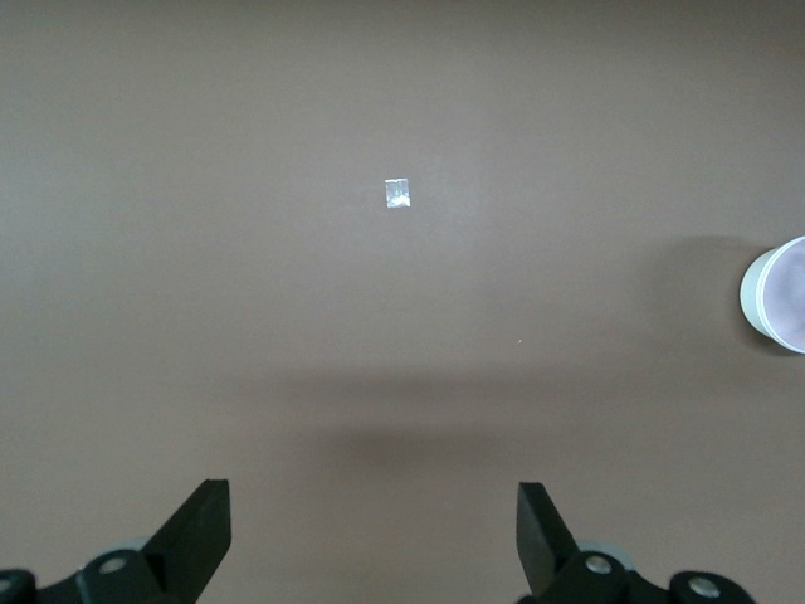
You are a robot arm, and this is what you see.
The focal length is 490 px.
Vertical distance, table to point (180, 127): 0 centimetres
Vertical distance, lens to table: 52 centimetres
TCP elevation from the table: 36 centimetres
